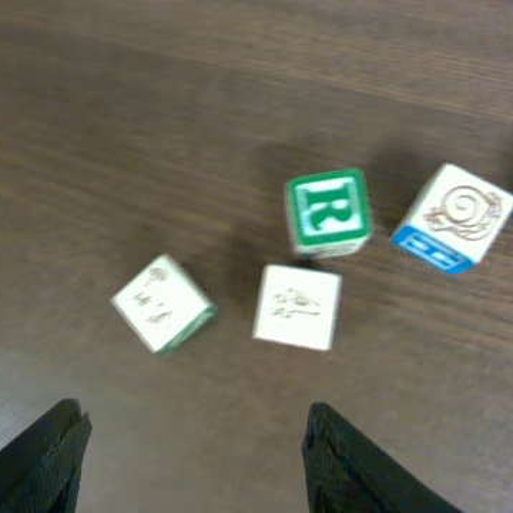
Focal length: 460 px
How must the blue-marked cube @ <455, 215> translate in the camera frame (left/right, up/down, forward/back) to arrive where the plain pale cube @ <299, 308> is? Measure in millimetres. Count right and up and forward as positive. Answer in JSON. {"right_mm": -61, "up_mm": -37, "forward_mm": 4}
In comparison with the tilted cube @ <164, 302>, is the blue-marked cube @ <455, 215> positioned left or right in the photo? Answer in JSON. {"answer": "right"}
On the screen, to get to the tilted cube @ <164, 302>, which vertical direction does the blue-marked cube @ <455, 215> need to take? Answer in JSON. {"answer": "down"}
Does the plain pale cube @ <299, 308> have a width larger than 10 mm? Answer in JSON. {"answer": true}
